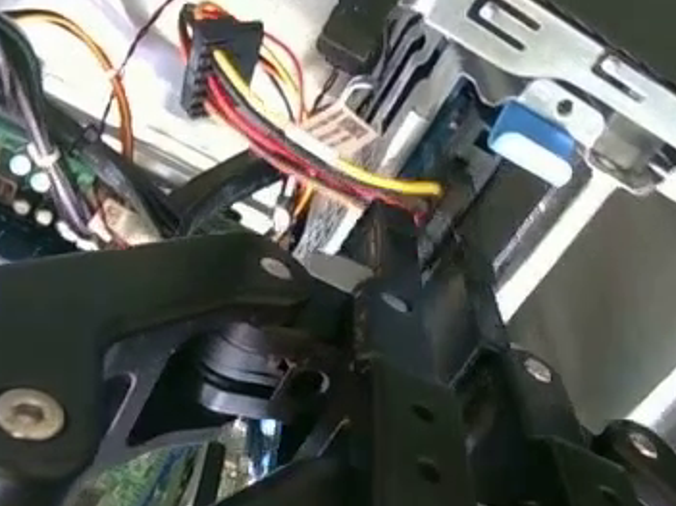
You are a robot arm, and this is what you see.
(1) Pixel (x=532, y=455) or pixel (x=72, y=249): which one is nearer the camera? Tell me briefly.
Solution: Pixel (x=532, y=455), by the look of it.
(2) Report the depth value at pixel (x=409, y=426). Use inches. Tell me briefly.
Solution: Pixel (x=409, y=426) sits about 3.4 inches away.
(3) At what distance from the camera does pixel (x=137, y=326) appear? Use inches. Tell me briefly.
Solution: Looks like 3.5 inches.
(4) If I'm looking through this camera, how far away is pixel (x=416, y=339)? Use inches. Tell me briefly.
Solution: Estimated at 4.4 inches.
(5) Quick sanity check: pixel (x=590, y=20) more than 9.1 inches out from the camera?
Solution: No
(6) Estimate depth: pixel (x=339, y=378). Use inches. Tell me briefly.
Solution: Maybe 4.2 inches.
